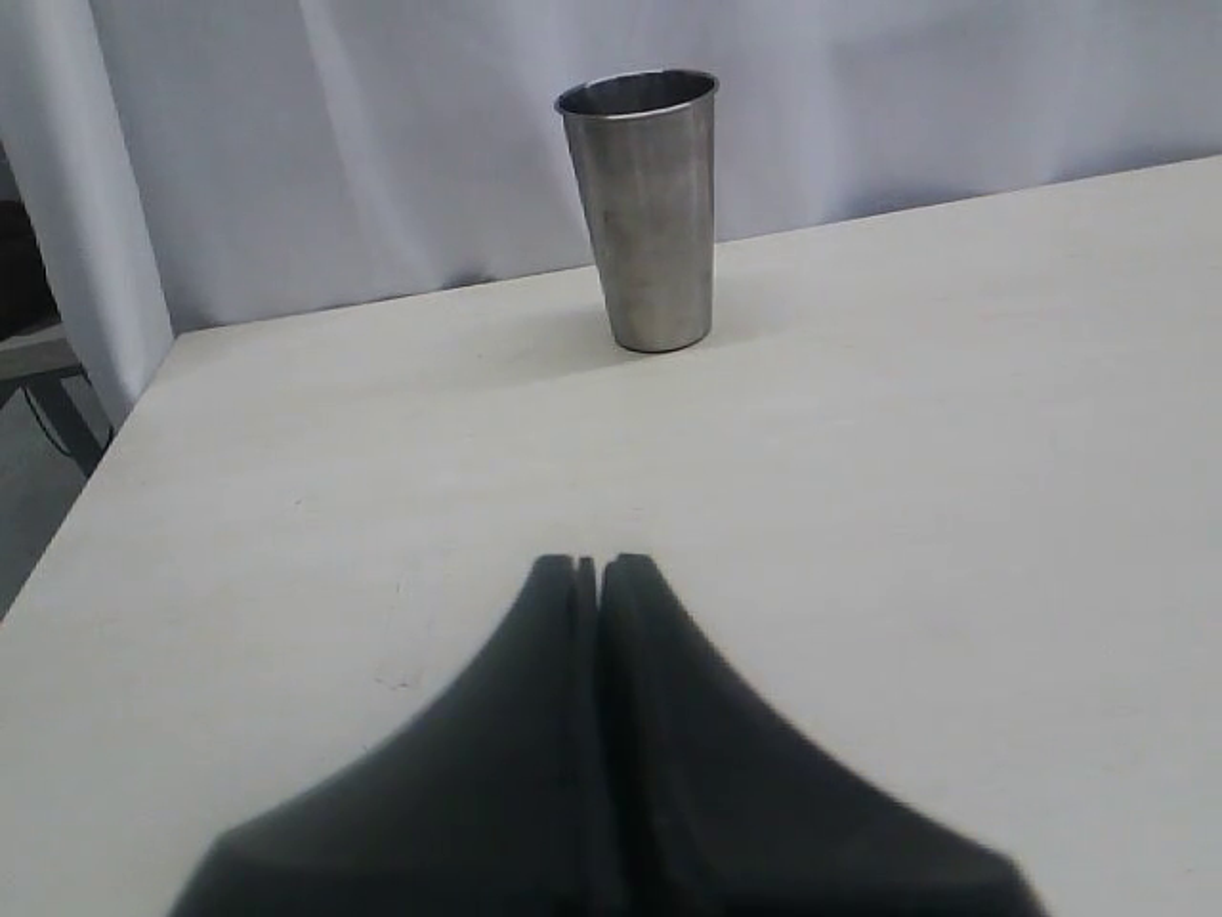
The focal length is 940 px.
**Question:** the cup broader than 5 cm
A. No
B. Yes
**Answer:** B. Yes

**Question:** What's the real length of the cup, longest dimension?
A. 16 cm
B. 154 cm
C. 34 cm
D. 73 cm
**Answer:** A. 16 cm

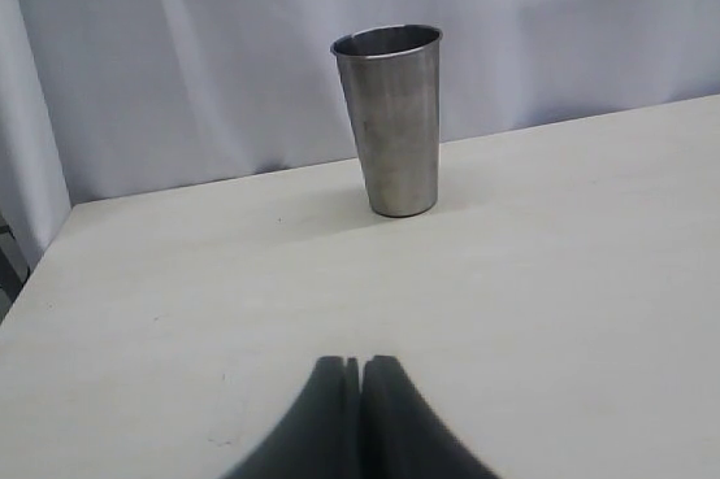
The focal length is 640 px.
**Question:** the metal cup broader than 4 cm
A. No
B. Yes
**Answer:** B. Yes

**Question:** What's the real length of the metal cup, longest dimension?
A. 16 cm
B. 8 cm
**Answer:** A. 16 cm

